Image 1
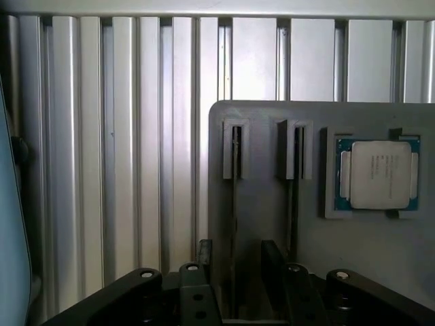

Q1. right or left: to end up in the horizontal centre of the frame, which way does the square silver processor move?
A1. left

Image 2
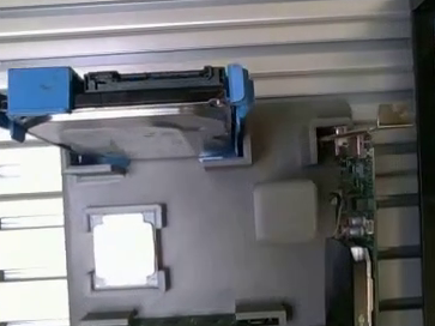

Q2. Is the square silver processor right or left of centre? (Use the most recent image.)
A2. left

